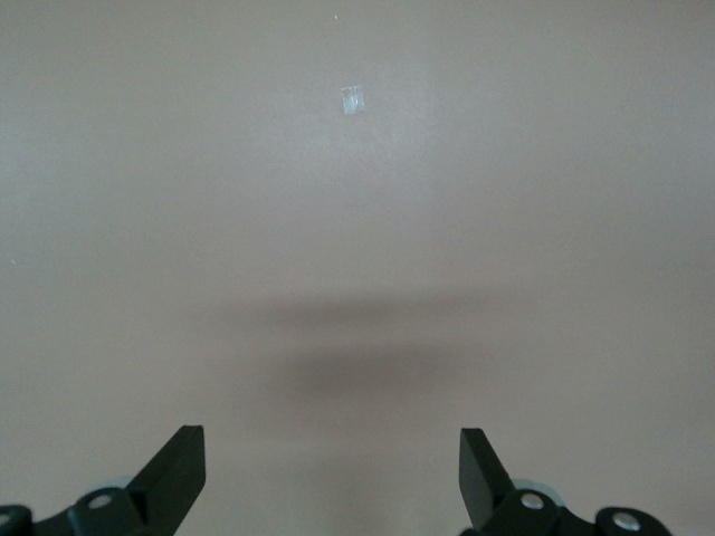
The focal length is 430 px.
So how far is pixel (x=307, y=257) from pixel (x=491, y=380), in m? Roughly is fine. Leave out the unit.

0.28

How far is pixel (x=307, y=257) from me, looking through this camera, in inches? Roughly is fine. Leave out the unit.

21

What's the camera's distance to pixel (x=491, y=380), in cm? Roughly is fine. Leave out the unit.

56

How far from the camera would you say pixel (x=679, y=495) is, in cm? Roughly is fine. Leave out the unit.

58

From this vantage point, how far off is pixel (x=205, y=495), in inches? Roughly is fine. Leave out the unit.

23

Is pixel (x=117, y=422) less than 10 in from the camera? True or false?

false

